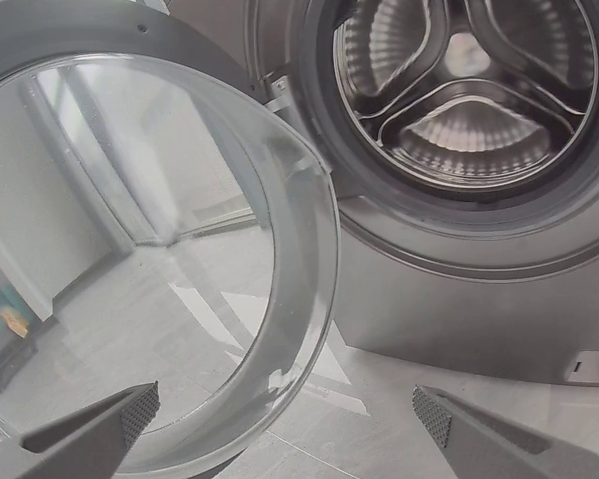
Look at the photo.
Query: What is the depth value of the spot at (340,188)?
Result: approx. 350 millimetres
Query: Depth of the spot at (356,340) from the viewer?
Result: approx. 550 millimetres
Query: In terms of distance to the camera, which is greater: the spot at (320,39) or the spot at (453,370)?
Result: the spot at (453,370)
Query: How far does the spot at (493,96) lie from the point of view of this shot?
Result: approx. 384 millimetres
